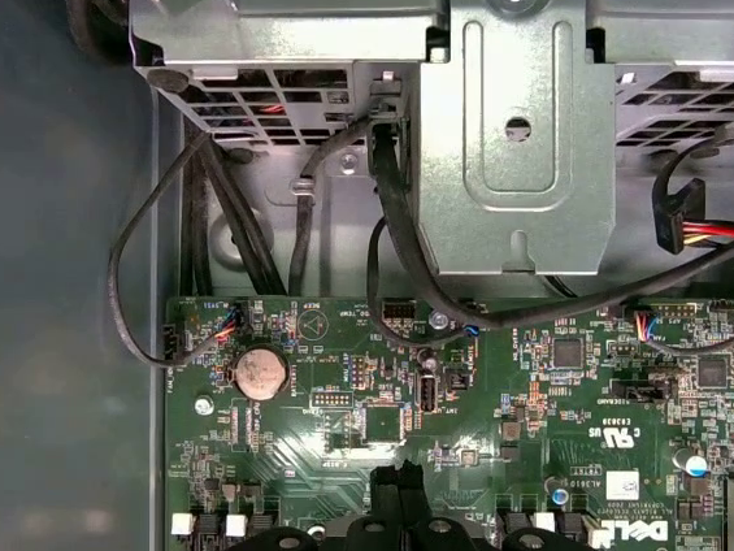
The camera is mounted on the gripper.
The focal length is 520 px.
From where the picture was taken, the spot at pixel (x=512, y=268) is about 12.7 centimeters away.
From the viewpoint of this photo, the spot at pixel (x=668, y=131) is 19.2 centimeters away.
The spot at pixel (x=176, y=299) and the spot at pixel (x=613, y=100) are 16.8 centimeters apart.
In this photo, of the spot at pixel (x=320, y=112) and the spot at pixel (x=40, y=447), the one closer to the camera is the spot at pixel (x=40, y=447).
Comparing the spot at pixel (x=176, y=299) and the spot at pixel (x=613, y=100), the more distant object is the spot at pixel (x=176, y=299).
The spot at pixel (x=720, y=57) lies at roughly 13.0 centimeters from the camera.
